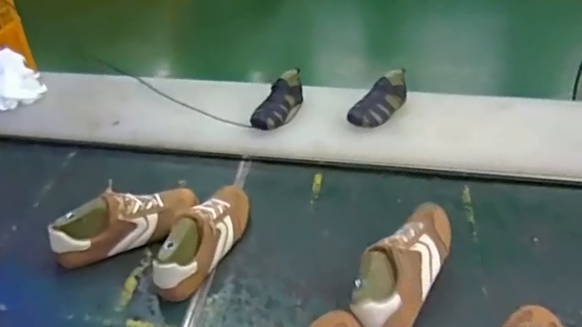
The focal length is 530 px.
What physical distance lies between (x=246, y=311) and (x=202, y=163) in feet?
1.280

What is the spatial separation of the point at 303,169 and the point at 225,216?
250mm

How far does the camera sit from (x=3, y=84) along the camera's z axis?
1193 millimetres

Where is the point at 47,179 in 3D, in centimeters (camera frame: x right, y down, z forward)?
(-49.5, 3.3, 104.1)

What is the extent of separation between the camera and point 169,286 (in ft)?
2.491

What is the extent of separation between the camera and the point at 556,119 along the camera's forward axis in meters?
1.089

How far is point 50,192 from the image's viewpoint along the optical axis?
100.7cm

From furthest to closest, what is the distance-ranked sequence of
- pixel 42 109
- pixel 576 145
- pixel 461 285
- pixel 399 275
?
pixel 42 109 > pixel 576 145 > pixel 461 285 > pixel 399 275

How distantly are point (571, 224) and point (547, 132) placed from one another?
22.0 cm

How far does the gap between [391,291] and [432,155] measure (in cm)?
41.3

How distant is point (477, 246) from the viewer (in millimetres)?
893

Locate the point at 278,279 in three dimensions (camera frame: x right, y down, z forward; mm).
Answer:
(-21, 185, 832)

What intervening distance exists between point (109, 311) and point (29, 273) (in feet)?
0.557

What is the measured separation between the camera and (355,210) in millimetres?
958

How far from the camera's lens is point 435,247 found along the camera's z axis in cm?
78.5

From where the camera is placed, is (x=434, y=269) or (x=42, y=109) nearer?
(x=434, y=269)

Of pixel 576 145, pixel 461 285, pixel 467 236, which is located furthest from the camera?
pixel 576 145

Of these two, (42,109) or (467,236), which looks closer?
(467,236)

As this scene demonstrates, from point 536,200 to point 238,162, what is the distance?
1.834 feet

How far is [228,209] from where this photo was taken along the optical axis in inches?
34.71

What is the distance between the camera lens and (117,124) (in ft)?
3.661

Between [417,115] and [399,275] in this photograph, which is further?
[417,115]

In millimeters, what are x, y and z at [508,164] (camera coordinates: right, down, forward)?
(416, 4, 1042)
